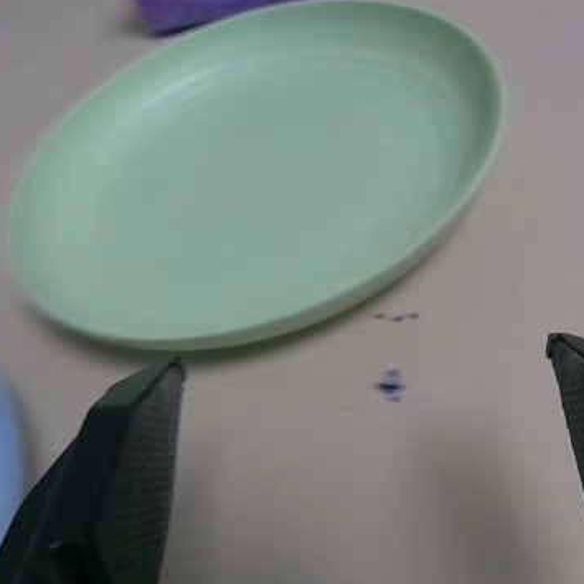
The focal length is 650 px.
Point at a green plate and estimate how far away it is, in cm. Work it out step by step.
Pixel: (263, 172)
Endpoints: (10, 258), (502, 94)
Size in the image = sqrt((502 - 10)**2 + (258 - 94)**2) = 519 px
True size ~ 18.7 cm
Depth = focal length * true size / size in the image = 650 * 18.7 / 519 = 23.4 cm
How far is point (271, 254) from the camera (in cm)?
23.4
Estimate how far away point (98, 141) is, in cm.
28.4
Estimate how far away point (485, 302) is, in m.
0.201
